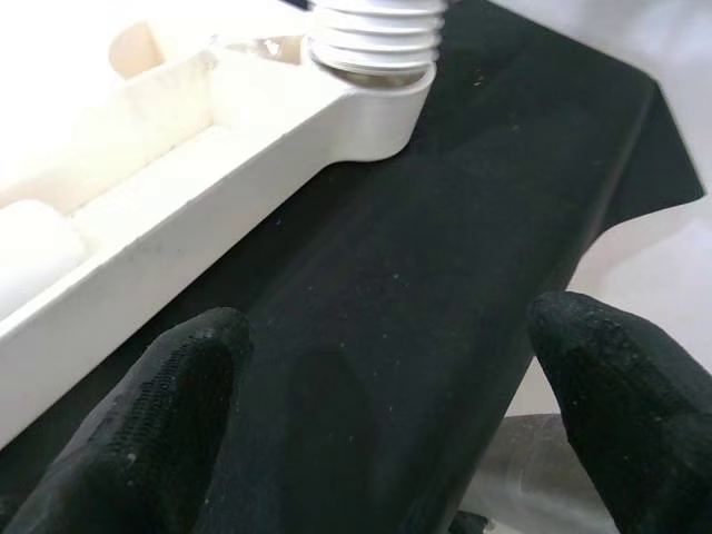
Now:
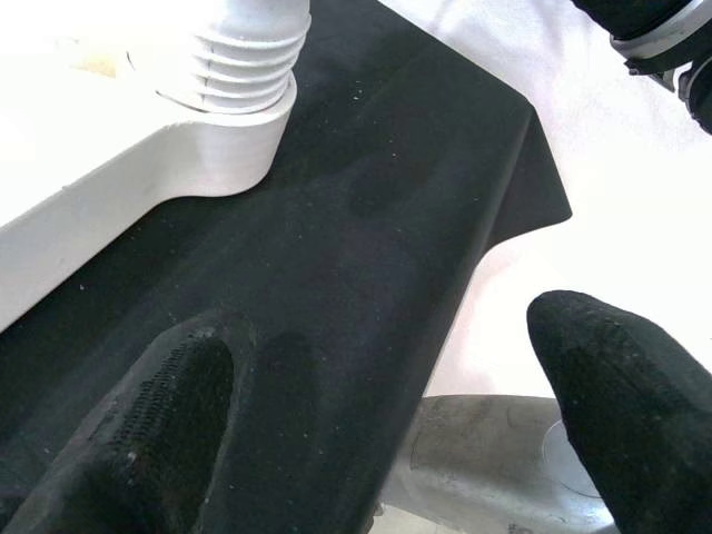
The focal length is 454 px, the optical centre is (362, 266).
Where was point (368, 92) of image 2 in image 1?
[490, 77]
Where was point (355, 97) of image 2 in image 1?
[478, 82]
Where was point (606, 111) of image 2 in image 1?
out of view
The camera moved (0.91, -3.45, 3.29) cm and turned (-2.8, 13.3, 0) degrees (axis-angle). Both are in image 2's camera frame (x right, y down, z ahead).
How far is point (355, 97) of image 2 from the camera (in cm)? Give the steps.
In image 1: (478, 82)
Lens distortion: small
With the camera's turn undone = (478, 82) rotated by (2.8, -13.3, 0) degrees = (371, 62)
Parallax in y = 62 - 97 = -35 px
Pixels from centre = 62 - 266 = -204 px
Depth = (focal length * move down - pixels from centre * move ahead) / parallax = (454 * (-3.45) - (-204) * 3.29) / (-35) = (-1566.3 - (-671.16)) / (-35) = -895.14 / (-35) = 25.6 cm
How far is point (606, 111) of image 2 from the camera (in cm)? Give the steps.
In image 1: out of view, so can't triangulate
Depth ≈ 36.6 cm
